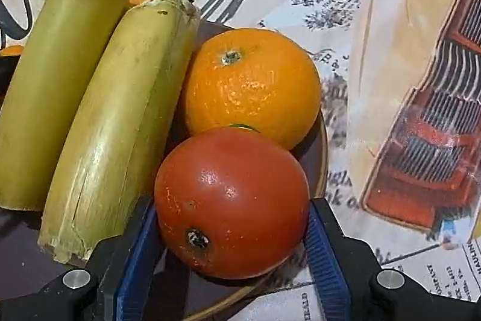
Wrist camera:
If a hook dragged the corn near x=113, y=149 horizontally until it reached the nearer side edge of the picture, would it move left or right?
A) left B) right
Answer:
A
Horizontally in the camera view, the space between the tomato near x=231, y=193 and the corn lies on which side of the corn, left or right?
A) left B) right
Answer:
B
